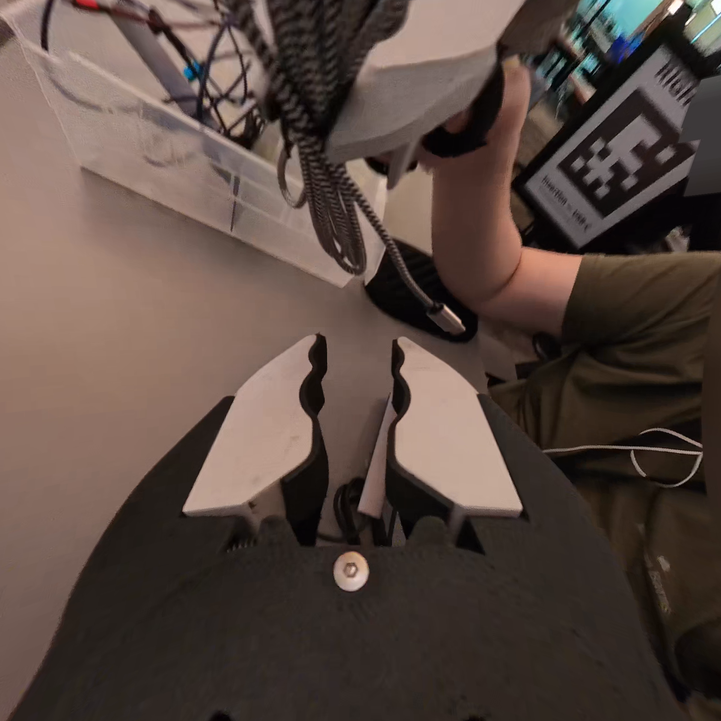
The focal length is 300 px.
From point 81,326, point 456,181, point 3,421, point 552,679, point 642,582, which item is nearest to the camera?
point 552,679

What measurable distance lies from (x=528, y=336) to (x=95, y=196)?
2041mm

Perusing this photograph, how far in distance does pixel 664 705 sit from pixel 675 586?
36.5 centimetres

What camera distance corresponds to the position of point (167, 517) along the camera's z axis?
6.2cm

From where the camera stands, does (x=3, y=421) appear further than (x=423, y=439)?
Yes

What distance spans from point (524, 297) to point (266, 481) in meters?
0.382

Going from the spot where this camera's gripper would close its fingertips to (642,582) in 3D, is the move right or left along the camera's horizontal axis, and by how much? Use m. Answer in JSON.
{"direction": "right", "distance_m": 0.269}

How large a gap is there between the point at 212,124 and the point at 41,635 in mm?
393

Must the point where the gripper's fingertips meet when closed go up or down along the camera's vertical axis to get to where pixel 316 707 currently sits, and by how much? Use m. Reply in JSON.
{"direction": "down", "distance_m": 0.052}

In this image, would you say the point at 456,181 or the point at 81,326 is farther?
the point at 456,181

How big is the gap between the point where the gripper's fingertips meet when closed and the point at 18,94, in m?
0.405

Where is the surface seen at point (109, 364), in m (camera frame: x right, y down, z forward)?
(-0.187, 0.003, 0.225)

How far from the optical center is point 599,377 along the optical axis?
359 millimetres

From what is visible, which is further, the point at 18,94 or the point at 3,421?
the point at 18,94

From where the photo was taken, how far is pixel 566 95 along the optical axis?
153.64 inches

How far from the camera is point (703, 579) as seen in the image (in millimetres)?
258

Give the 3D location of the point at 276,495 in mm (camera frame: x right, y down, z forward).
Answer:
(-18, 29, 66)

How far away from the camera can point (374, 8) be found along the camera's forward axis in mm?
64

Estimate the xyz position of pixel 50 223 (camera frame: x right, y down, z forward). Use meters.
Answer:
(-0.249, -0.110, 0.243)

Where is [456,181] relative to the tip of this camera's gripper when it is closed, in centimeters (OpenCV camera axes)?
(8.1, -14.2, 11.2)

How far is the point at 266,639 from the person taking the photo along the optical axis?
4.3cm

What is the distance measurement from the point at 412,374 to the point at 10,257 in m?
0.310

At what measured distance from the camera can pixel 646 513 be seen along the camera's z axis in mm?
305

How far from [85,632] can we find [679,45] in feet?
2.869

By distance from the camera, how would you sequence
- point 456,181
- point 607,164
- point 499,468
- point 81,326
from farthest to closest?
point 607,164, point 456,181, point 81,326, point 499,468

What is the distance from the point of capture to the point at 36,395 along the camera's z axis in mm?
199

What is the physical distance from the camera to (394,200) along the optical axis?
48.9 cm
